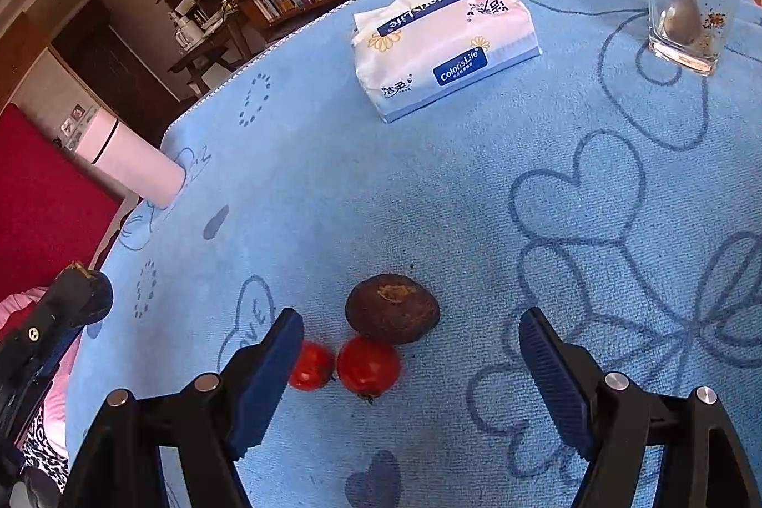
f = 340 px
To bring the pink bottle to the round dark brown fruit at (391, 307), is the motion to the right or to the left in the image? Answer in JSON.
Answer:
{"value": "right"}
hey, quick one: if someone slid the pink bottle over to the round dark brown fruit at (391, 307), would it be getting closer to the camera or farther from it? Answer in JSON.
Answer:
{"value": "closer"}
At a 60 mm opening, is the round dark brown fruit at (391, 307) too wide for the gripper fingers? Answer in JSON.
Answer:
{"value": false}
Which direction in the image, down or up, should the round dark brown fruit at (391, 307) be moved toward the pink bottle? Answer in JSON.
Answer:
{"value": "up"}
